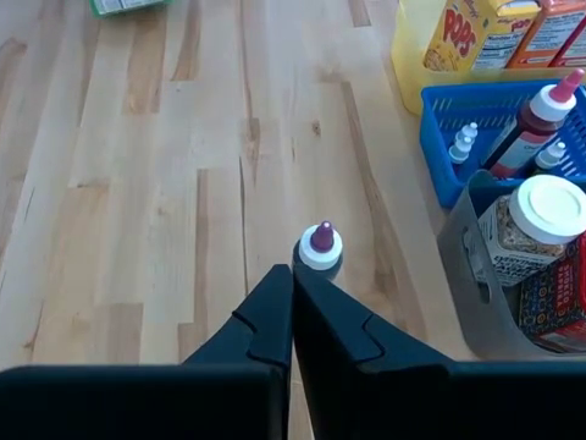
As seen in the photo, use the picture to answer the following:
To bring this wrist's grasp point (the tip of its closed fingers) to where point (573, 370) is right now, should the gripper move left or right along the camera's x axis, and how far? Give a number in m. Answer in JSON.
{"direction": "right", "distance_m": 0.024}

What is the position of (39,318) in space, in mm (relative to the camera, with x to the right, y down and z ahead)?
(-215, 84, 318)

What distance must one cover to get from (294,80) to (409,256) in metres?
0.242

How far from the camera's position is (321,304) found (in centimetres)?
8.0

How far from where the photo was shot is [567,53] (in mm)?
385

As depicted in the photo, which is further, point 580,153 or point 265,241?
point 580,153

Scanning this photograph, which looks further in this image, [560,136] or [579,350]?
[560,136]

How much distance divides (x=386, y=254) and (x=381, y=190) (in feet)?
0.225

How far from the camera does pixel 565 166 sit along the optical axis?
15.76 inches

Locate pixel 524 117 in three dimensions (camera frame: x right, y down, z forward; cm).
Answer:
(19.3, -8.6, 34.7)

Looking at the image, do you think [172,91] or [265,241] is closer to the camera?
[265,241]

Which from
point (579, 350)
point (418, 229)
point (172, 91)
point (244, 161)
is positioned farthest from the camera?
point (172, 91)

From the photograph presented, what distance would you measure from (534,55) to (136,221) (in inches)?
15.79

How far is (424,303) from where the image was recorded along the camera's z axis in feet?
1.133

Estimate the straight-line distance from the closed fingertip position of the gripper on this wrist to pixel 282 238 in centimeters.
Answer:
25.8

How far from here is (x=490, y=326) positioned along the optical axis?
29.0 cm

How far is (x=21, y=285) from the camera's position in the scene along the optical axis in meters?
0.331

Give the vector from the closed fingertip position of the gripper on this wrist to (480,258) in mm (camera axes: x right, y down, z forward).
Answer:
(134, 10, 189)

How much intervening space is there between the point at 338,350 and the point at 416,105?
41.5cm

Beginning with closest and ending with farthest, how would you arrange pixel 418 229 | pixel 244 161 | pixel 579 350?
pixel 579 350 < pixel 418 229 < pixel 244 161

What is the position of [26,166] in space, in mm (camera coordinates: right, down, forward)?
(-278, -55, 389)

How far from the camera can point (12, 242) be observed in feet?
1.144

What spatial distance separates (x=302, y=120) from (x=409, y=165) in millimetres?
123

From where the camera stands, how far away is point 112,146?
0.408 meters

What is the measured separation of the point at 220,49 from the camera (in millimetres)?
485

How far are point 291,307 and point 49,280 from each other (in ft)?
1.099

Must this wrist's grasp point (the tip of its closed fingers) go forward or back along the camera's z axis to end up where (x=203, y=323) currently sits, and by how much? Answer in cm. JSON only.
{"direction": "forward", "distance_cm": 21.6}
